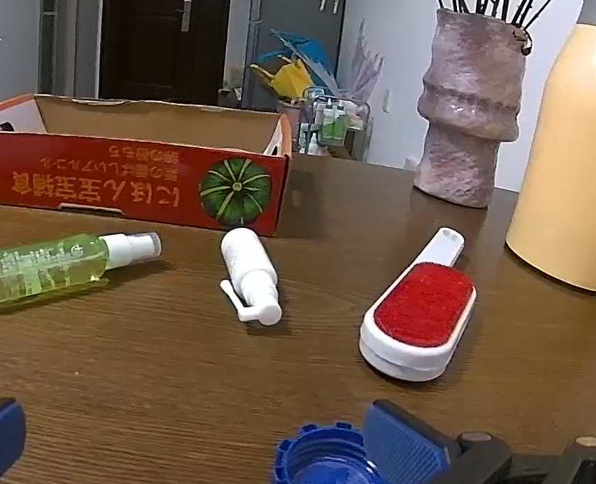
The photo places the spot at (495,193) at a depth of 29.5 in.
Comparing the blue ridged cap at (329,483) and the green spray bottle at (55,266), the smaller distance from the camera belongs to the blue ridged cap.
A straight line from the red cardboard box at (111,189) to the green spray bottle at (55,266) would be 5.4 in long.
